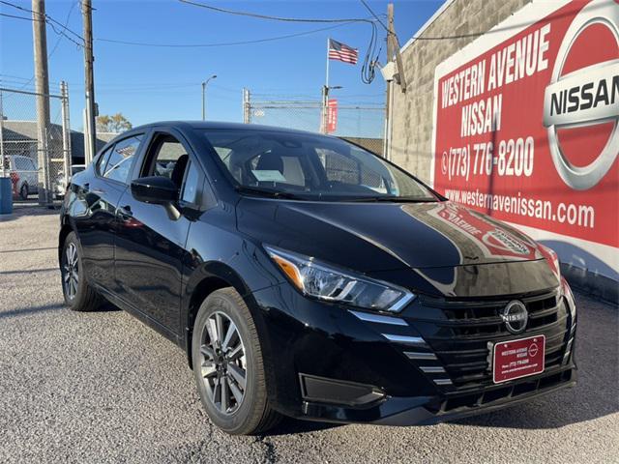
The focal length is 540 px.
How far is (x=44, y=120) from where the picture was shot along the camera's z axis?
596 inches

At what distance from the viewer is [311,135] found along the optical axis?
14.0 ft

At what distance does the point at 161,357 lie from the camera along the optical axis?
12.4 ft

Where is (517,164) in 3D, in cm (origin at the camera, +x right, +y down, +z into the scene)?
(286, -92, 736)

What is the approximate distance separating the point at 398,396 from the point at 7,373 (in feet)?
8.68

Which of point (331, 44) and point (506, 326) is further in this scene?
point (331, 44)

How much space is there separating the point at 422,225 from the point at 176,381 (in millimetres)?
1805

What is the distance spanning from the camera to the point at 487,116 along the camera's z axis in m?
8.43

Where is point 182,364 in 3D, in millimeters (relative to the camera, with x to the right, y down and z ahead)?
(-860, 899, 3631)

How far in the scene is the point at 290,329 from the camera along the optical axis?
2.32 m

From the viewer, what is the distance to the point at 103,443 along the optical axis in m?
2.63

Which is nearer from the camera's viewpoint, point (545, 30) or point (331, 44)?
point (545, 30)

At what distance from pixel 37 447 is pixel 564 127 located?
602cm

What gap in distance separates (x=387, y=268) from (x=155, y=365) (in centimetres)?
200

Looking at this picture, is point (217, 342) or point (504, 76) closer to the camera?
point (217, 342)

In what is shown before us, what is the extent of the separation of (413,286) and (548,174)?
499cm

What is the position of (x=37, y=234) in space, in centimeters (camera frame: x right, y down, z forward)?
(-508, 5, 1003)

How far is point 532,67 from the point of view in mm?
7020

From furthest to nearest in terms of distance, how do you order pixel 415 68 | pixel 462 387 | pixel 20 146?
pixel 20 146
pixel 415 68
pixel 462 387

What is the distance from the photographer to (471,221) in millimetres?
3223

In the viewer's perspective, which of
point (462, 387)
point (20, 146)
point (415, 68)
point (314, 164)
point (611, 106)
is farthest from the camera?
point (20, 146)

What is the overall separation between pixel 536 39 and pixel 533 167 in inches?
65.1

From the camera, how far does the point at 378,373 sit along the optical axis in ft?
7.33
